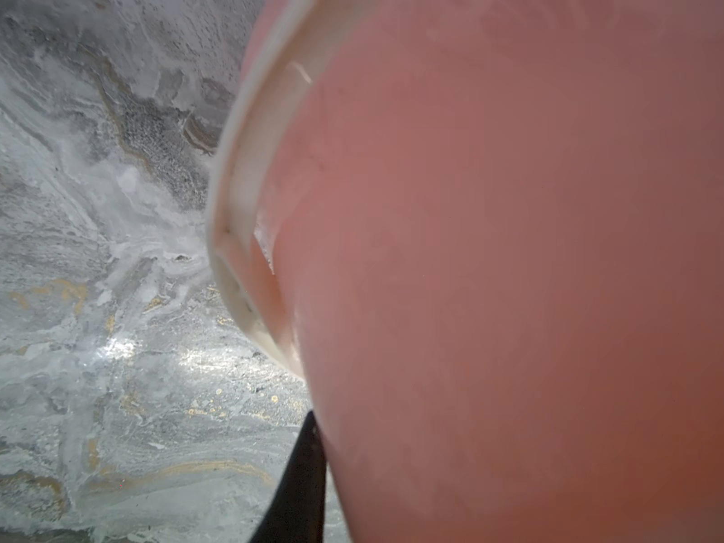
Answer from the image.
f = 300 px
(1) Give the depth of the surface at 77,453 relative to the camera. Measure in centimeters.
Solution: 20.0 centimeters.
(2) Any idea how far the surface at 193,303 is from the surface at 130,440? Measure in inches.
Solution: 4.0 inches.
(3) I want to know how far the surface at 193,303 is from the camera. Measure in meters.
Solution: 0.209 meters.
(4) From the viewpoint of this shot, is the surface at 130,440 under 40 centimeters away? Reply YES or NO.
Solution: YES.
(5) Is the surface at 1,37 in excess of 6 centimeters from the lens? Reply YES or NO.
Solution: YES.
